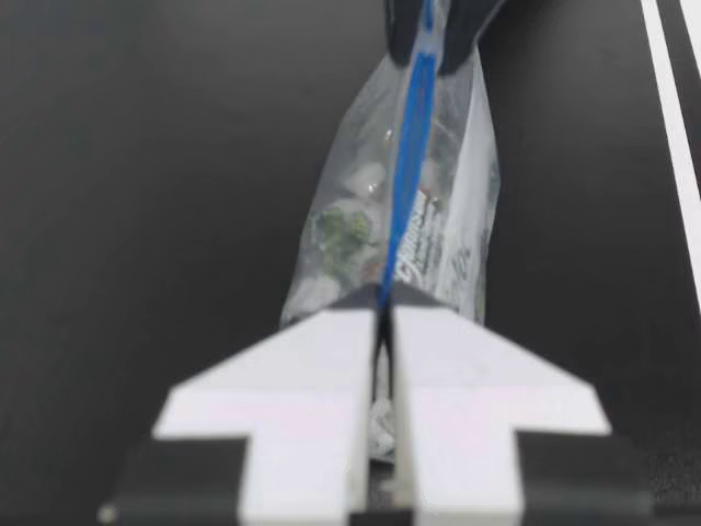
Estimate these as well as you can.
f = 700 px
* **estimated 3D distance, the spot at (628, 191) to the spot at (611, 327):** 0.092 meters
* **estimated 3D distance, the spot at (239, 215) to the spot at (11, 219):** 0.107 meters
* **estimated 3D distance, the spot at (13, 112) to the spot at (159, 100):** 0.077 meters
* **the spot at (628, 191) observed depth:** 0.375 meters
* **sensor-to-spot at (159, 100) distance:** 0.392 meters
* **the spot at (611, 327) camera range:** 0.319 meters
